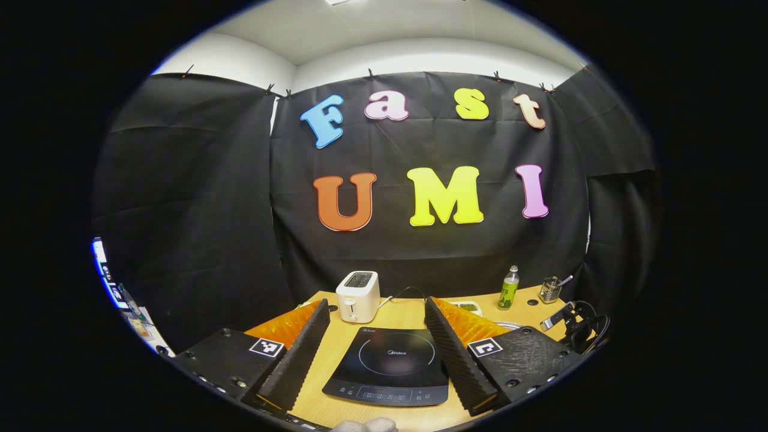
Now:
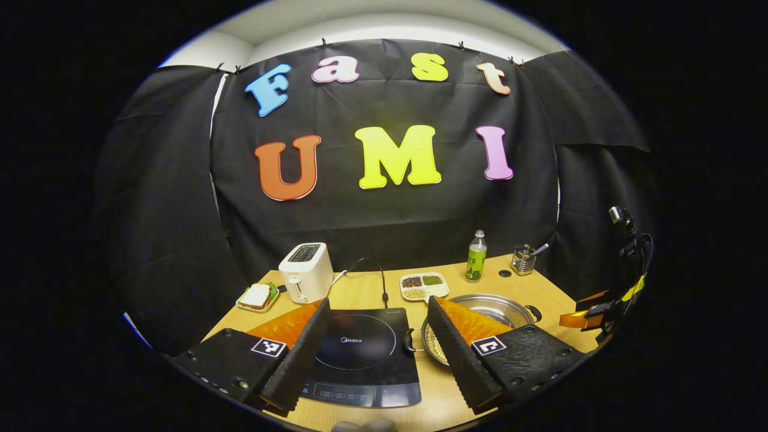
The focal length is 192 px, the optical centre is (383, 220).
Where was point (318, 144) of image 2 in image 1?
[374, 182]
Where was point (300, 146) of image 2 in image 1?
[357, 182]
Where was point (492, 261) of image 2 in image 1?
[522, 291]
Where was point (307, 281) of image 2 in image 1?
[361, 303]
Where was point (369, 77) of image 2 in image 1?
[418, 115]
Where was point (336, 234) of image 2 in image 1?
[386, 265]
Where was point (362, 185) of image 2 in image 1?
[413, 222]
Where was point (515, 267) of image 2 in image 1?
[542, 296]
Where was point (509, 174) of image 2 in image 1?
[544, 212]
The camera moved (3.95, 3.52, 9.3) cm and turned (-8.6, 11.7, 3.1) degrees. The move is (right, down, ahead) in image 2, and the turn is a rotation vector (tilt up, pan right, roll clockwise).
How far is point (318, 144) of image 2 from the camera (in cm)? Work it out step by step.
In image 1: (374, 182)
Lens distortion: too large to triangulate
Depth ≈ 69.0 cm
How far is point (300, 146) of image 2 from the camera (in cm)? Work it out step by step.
In image 1: (357, 182)
Lens distortion: too large to triangulate
Depth ≈ 68.3 cm
